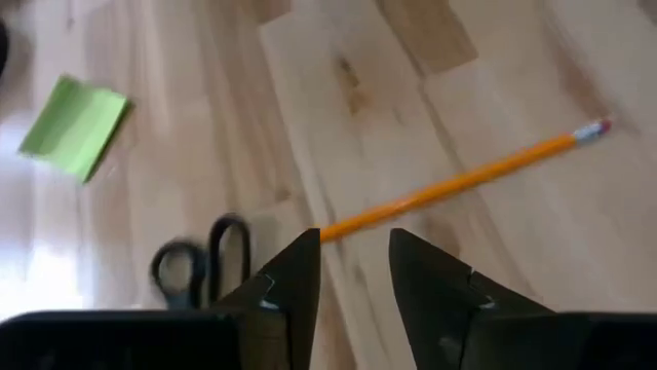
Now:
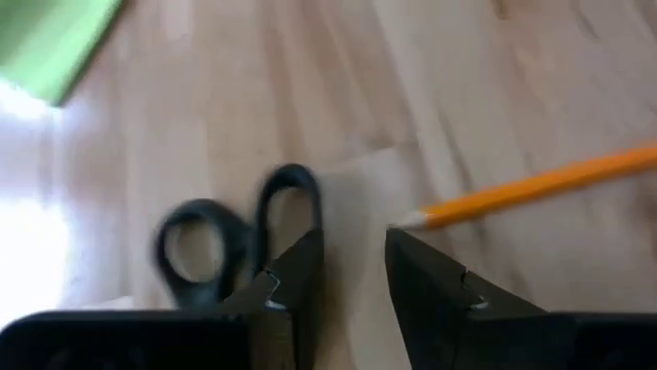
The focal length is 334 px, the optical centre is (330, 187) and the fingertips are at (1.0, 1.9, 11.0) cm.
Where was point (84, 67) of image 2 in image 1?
[100, 156]
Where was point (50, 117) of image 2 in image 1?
[82, 189]
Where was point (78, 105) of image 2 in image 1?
[99, 180]
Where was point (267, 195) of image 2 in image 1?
[218, 234]
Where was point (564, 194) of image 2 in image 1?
[385, 222]
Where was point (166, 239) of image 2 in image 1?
[158, 265]
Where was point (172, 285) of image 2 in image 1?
[164, 294]
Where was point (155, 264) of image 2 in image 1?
[153, 281]
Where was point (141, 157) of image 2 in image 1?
[141, 213]
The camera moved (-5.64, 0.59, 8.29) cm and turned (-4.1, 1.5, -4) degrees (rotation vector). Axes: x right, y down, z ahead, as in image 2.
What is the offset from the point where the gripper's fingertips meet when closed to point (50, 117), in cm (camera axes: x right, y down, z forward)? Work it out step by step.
Match in image 1: (82, 189)
Lens distortion: small
With the camera's turn undone = (82, 189) rotated by (4.1, -1.5, 4) degrees = (68, 147)
Shift in y = 147 - 117 = 30 px
Pixels from centre = 147 - 187 = -40 px
Depth = (focal length · move down - pixels from centre · move ahead) / shift = (334 · 0.59 - (-40) · 8.29) / 30 = (197.06 - (-331.6)) / 30 = 528.66 / 30 = 17.6 cm
Right of the camera ≈ -15.0 cm
Down from the camera ≈ -3.8 cm
Offset = (right, down, depth) - fingertips = (-15.0, -3.8, 17.6) - (1.0, 1.9, 11.0) = (-16.0, -5.7, 6.6) cm
Is that point where the fingertips would close? no
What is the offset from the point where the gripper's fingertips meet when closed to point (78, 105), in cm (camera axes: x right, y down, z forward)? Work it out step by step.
Match in image 1: (99, 180)
Lens distortion: small
With the camera's turn undone = (99, 180) rotated by (4.1, -1.5, 4) degrees = (86, 139)
Shift in y = 139 - 105 = 34 px
Pixels from centre = 139 - 187 = -48 px
Depth = (focal length · move down - pixels from centre · move ahead) / shift = (334 · 0.59 - (-48) · 8.29) / 34 = (197.06 - (-397.92)) / 34 = 594.98 / 34 = 17.5 cm
Right of the camera ≈ -13.4 cm
Down from the camera ≈ -4.4 cm
Offset = (right, down, depth) - fingertips = (-13.4, -4.4, 17.5) - (1.0, 1.9, 11.0) = (-14.4, -6.3, 6.5) cm
Is that point where the fingertips would close? no
